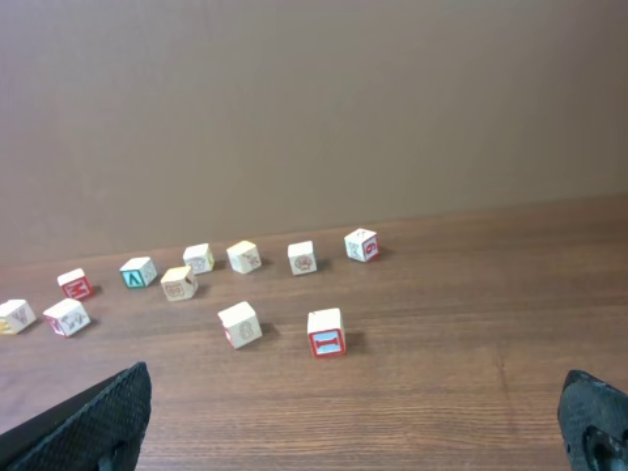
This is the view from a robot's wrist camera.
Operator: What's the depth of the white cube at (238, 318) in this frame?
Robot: Approx. 41.0 cm.
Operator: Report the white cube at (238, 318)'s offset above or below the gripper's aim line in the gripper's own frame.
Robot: Down: 17.3 cm.
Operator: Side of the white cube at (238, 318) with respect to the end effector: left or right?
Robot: Left.
